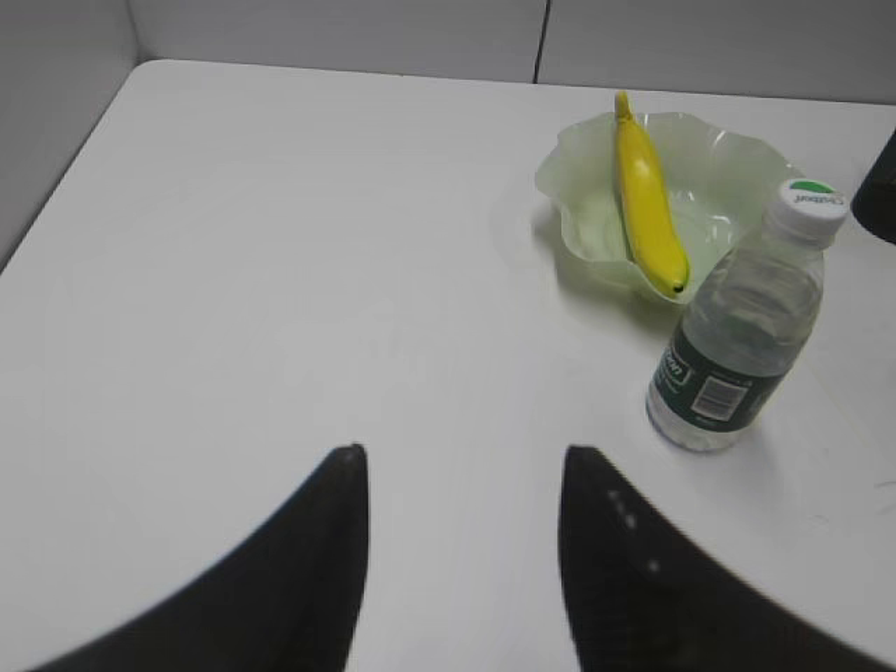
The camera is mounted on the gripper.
What is the true length of the bottle at 738,339, not its size in pixels? Reply in plain English.
It comes to about 16.4cm.

What's the range from the camera to the bottle at 738,339? Reply in plain English.
34.7cm.

